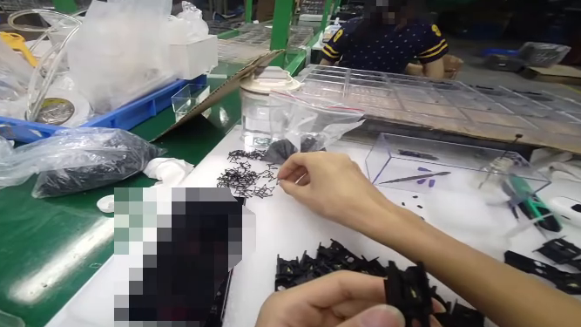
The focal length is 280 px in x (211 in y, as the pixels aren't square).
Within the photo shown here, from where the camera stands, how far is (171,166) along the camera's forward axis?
1.248 feet

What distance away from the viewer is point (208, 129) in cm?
63.3

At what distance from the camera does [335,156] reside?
28.2cm

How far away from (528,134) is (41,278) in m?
0.64

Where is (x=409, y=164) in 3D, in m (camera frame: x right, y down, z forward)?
(0.168, 0.001, 0.449)

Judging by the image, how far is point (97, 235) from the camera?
10.96 inches

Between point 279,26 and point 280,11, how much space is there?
41 mm

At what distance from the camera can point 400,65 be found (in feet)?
3.94

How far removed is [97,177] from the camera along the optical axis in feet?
1.06

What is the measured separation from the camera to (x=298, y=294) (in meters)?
0.16

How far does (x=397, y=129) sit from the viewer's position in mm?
526

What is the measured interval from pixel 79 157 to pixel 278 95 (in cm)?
27.1

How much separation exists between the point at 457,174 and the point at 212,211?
13.59 inches

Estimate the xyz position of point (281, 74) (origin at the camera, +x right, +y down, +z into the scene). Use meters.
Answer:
(-0.016, -0.178, 0.419)

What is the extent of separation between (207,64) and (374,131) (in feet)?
1.59

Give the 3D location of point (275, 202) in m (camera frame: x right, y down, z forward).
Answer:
(-0.020, 0.060, 0.332)

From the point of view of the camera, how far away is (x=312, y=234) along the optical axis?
29.3 cm
